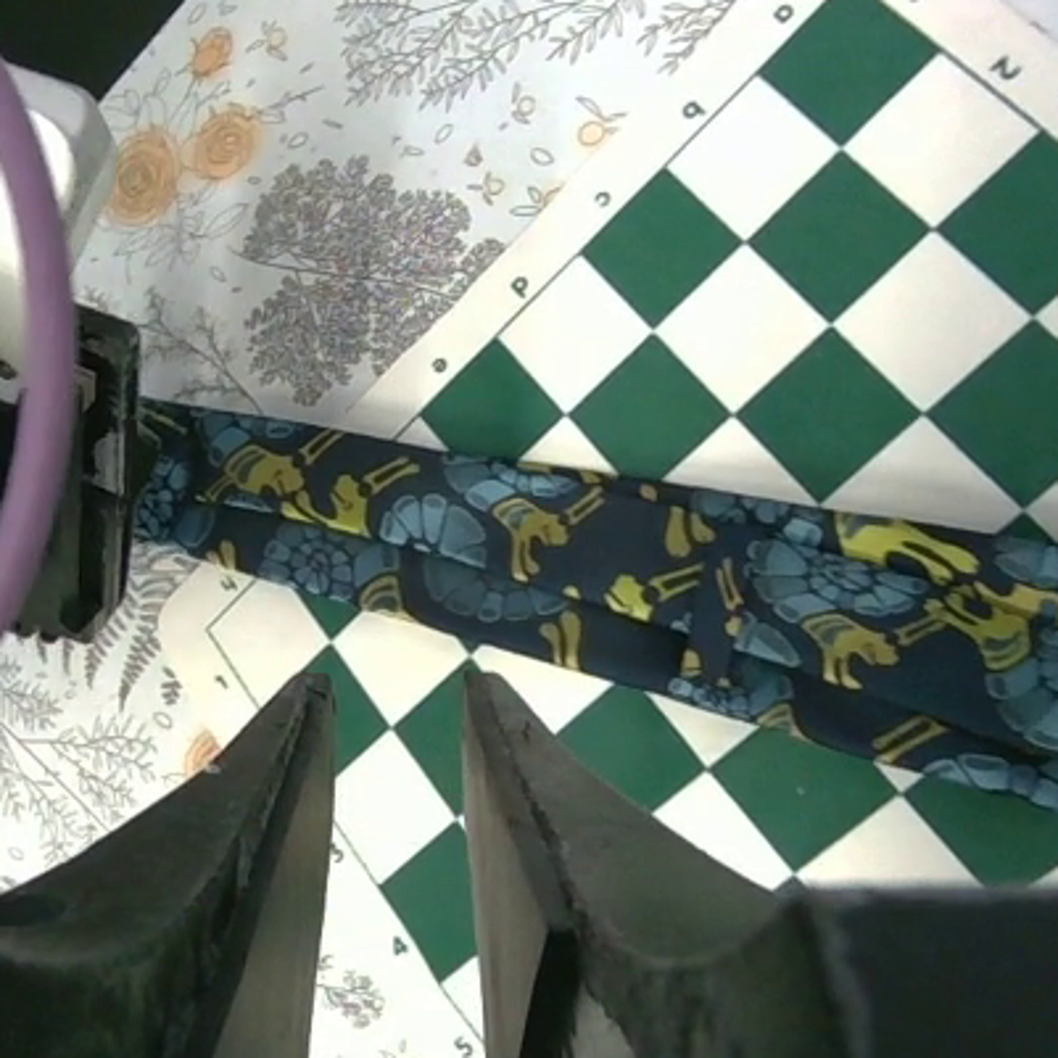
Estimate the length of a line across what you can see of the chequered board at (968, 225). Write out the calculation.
True size: about 14.5 cm
Opposite edges: (924, 519), (1002, 7)
Apparent size = sqrt((1002 - 924)^2 + (519 - 7)^2) = 518 px
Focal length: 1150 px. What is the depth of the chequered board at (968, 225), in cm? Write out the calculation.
Depth = focal length * true size / apparent size = 1150 * 14.5 / 518 = 32.2 cm
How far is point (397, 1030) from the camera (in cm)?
37.1
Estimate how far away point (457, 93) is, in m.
0.39
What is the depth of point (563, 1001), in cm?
6.5
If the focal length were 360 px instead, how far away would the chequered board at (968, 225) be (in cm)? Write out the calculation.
Depth = focal length * true size / apparent size = 360 * 14.5 / 518 = 10.1 cm
